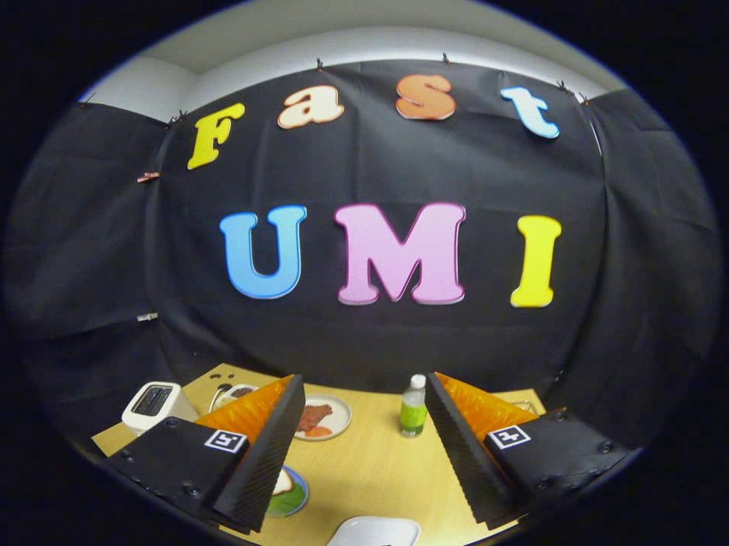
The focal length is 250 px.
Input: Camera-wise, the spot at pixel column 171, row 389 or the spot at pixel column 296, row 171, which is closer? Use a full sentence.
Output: Of the spot at pixel column 171, row 389 and the spot at pixel column 296, row 171, the one in front from the camera's view is the spot at pixel column 171, row 389.
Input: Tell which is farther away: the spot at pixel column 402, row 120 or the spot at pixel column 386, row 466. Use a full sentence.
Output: Between the spot at pixel column 402, row 120 and the spot at pixel column 386, row 466, the more distant from the lens is the spot at pixel column 402, row 120.
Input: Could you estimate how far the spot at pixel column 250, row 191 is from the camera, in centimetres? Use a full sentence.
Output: The spot at pixel column 250, row 191 is at a depth of 74.5 cm.
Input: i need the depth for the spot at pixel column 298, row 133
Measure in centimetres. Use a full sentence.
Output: In this image, the depth of the spot at pixel column 298, row 133 is roughly 69.5 cm.
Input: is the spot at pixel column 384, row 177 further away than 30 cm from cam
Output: Yes.
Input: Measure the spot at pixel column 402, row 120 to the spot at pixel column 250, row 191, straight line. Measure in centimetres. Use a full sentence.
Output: Measured point to point, the spot at pixel column 402, row 120 and the spot at pixel column 250, row 191 are 56.8 cm apart.
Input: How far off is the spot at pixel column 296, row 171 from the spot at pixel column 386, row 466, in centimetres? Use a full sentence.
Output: A straight line from the spot at pixel column 386, row 466 to the spot at pixel column 296, row 171 would be 94.8 cm long.
